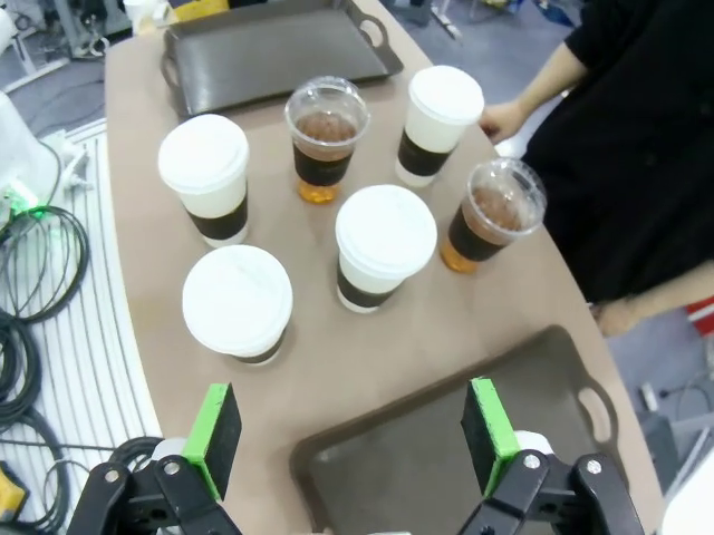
(1) Would you say the spot at pixel (369,100) or the spot at pixel (664,320) is farther from the camera?
Solution: the spot at pixel (664,320)
(2) Guess how far the spot at pixel (461,27) is from the lens.
Solution: 220.0 centimeters
(3) Determine whether the spot at pixel (387,81) is positioned at a distance of less than 140 centimeters from the camera. Yes or no?
Solution: yes
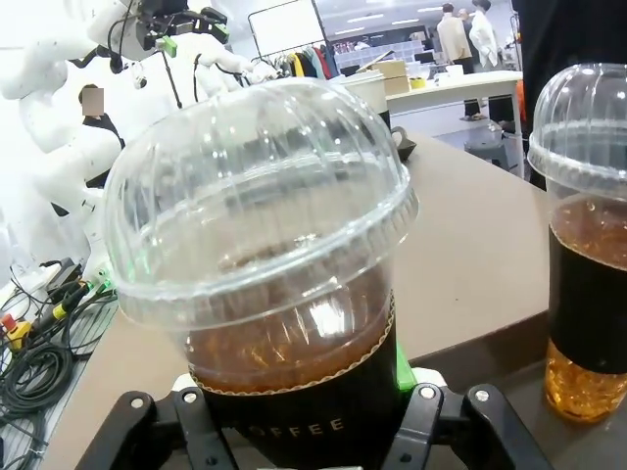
(4) Would you say the spot at pixel (132,39) or the spot at pixel (474,309) is farther from the camera?
Solution: the spot at pixel (132,39)
(5) Guess how far the spot at pixel (469,345) is from the lens.
Solution: 19.7 centimeters
(6) Determine whether the spot at pixel (361,319) is positioned at a distance of less than 20 centimeters from the camera. Yes or no?
Solution: yes
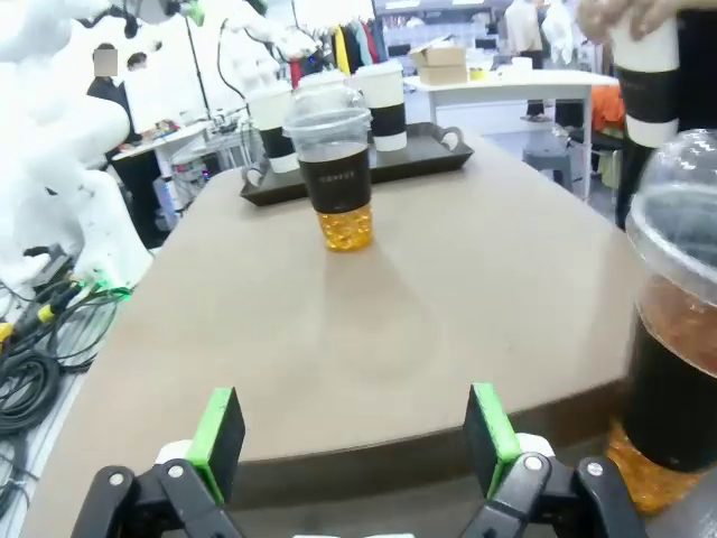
(7) Would you say the spot at pixel (74,393) or the spot at pixel (461,62) is farther from the camera?
Solution: the spot at pixel (461,62)
(8) Guess how far the spot at pixel (290,516) is from the lens.
Solution: 19.8 centimeters
(9) Determine whether the spot at pixel (252,507) is positioned at a distance of less than 10 centimeters from the camera. Yes or no?
Solution: no
